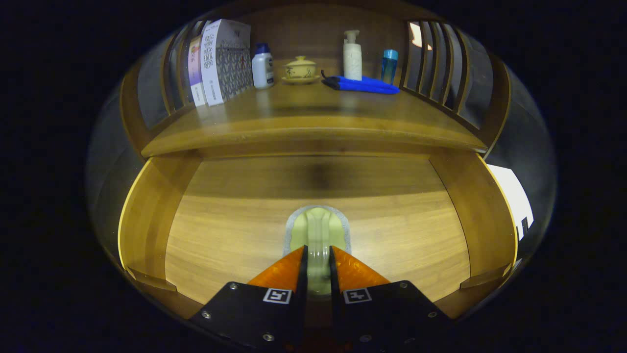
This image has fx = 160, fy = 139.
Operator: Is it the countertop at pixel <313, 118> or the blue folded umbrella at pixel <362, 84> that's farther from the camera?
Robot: the blue folded umbrella
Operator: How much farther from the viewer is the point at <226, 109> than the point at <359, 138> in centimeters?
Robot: 5cm
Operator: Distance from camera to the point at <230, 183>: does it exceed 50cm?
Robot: no
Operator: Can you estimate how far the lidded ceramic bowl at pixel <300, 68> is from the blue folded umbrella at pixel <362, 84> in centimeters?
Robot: 13cm
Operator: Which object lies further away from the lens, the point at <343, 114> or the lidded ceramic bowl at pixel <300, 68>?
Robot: the lidded ceramic bowl at pixel <300, 68>
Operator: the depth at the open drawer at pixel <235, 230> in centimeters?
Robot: 19cm
